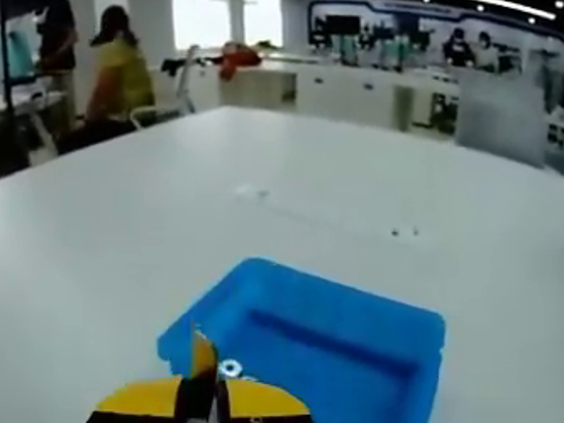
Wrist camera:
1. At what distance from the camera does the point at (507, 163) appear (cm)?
77.9 cm
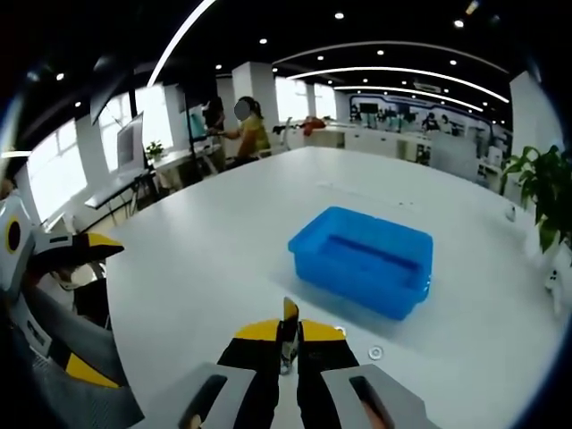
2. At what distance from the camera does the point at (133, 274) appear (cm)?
25.9 cm
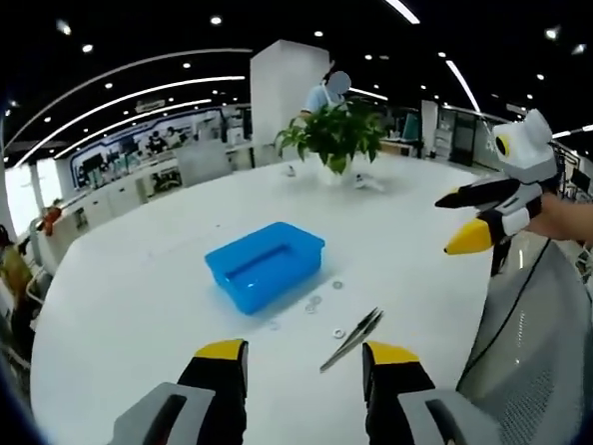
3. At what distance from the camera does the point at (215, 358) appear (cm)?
7.6 cm
